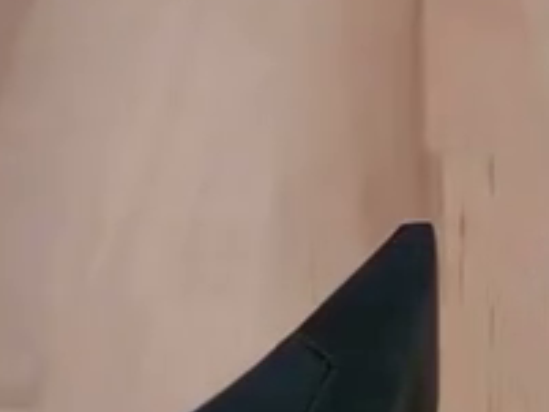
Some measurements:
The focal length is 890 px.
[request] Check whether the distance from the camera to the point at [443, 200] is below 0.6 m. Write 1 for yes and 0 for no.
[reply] 1
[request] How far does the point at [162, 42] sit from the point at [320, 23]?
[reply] The distance is about 0.052 m.
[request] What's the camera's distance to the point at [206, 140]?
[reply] I'd estimate 0.256 m.
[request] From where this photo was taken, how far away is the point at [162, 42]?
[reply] 0.273 m from the camera.
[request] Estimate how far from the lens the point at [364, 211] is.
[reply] About 0.250 m from the camera.
